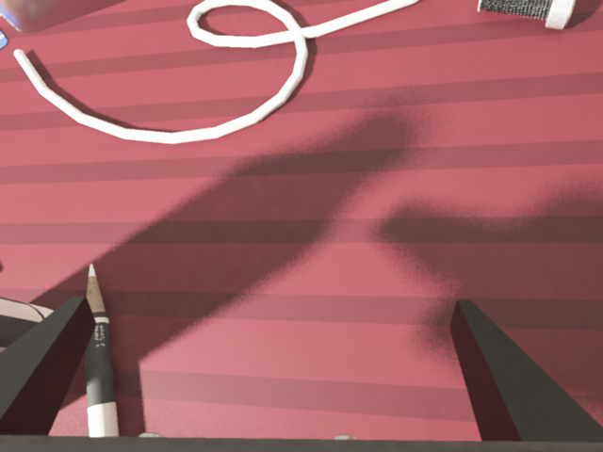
depth to the spot at <283, 365>: 18.5 centimetres
depth to the bolt at pixel <534, 8>: 20.8 centimetres
depth to the pen at pixel <100, 368>: 19.0 centimetres
